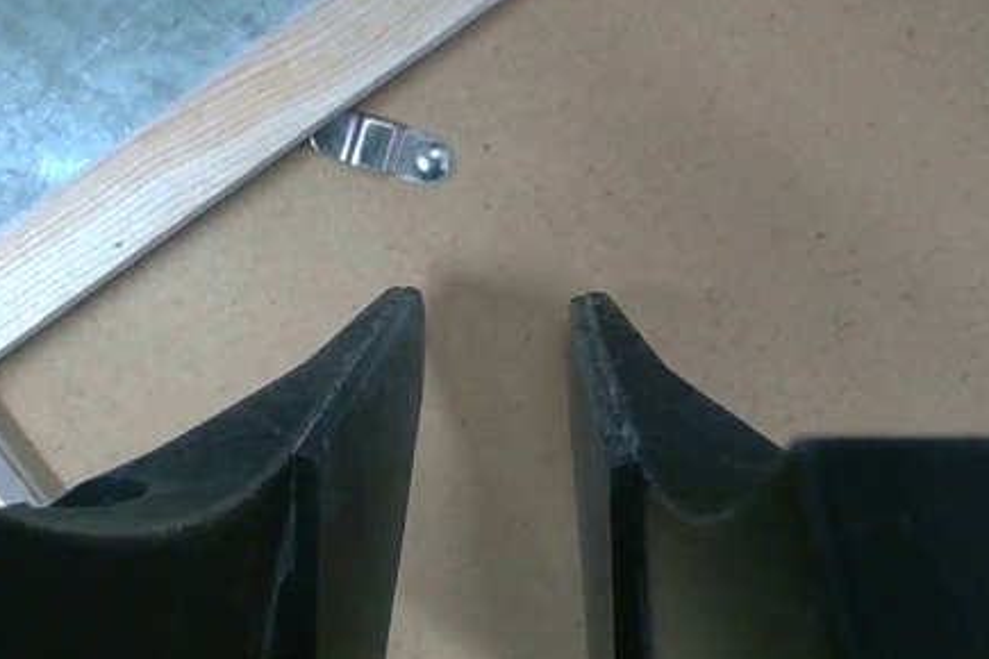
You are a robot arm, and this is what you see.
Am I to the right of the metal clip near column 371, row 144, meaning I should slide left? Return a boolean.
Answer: True
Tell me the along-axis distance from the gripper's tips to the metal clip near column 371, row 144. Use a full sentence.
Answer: In the pointing direction, the distance still to close between the jaws and the metal clip near column 371, row 144 is 24 mm.
